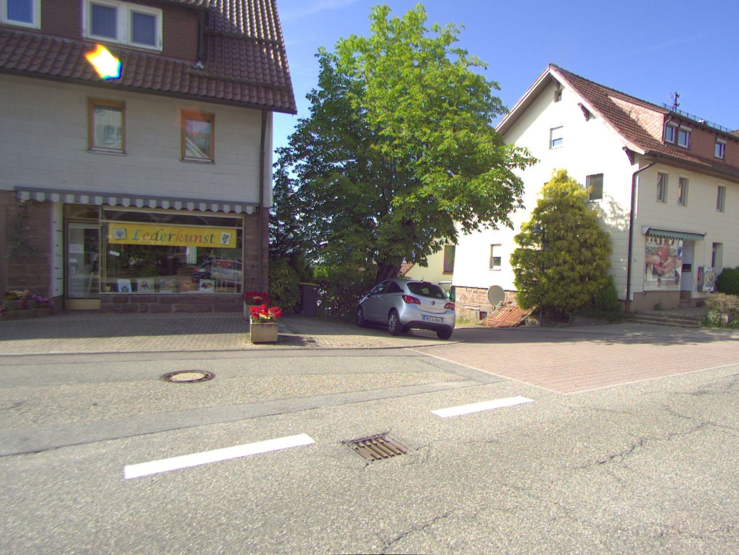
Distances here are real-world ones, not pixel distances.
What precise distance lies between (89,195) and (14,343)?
4497 millimetres

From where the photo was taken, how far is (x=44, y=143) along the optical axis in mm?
11151

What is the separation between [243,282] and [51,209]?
4.79 meters

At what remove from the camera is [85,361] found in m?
6.83

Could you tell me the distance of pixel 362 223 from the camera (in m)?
14.8

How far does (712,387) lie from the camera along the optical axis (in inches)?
244

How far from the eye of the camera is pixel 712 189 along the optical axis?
2042 centimetres

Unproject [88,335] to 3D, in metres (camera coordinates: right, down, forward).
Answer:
(-5.34, 1.06, 8.83)

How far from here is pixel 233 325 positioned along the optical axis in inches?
398

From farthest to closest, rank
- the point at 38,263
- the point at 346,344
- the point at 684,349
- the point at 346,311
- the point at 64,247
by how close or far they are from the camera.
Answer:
1. the point at 346,311
2. the point at 64,247
3. the point at 38,263
4. the point at 684,349
5. the point at 346,344

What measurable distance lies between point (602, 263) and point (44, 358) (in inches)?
721

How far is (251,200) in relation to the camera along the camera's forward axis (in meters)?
12.5

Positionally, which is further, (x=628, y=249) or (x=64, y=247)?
(x=628, y=249)

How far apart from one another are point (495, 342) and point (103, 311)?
9611mm

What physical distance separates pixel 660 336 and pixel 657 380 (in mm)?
7279

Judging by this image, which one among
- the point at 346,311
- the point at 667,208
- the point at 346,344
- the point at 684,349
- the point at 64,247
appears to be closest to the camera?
the point at 346,344

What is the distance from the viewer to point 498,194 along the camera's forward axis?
13.9m

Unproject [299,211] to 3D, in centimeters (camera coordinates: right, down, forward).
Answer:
(-247, -224, 1617)

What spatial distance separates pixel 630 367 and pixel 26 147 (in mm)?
13692

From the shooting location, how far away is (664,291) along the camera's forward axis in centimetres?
1877

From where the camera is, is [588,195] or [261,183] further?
[588,195]

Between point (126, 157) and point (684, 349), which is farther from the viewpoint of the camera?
point (126, 157)

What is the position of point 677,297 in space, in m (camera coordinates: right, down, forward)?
(13.51, 0.83, 19.53)
